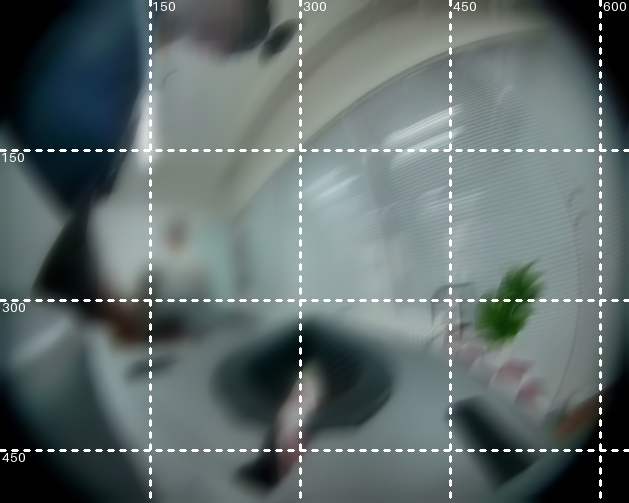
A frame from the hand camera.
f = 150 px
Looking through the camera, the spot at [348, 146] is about 1031 mm away.
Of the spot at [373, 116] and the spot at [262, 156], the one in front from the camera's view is the spot at [373, 116].
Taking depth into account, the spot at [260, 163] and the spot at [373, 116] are 1901 mm apart.
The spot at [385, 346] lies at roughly 71 mm from the camera.
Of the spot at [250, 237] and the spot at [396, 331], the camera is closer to the spot at [396, 331].
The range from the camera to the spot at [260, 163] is 2179 mm.
